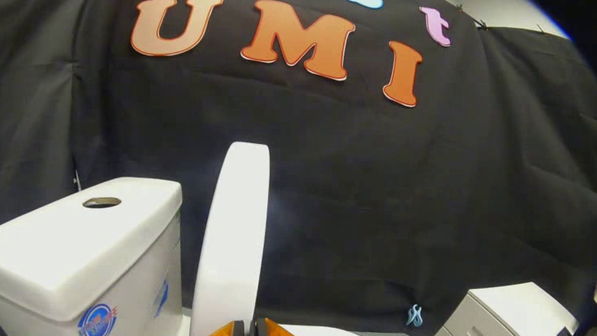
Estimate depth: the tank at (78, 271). Approximately 0.128 metres.
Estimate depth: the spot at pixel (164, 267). Approximately 0.345 metres.
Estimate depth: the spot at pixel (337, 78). Approximately 1.026 metres.
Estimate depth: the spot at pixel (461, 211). Approximately 1.238 metres.
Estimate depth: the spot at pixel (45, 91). Approximately 0.602 metres.
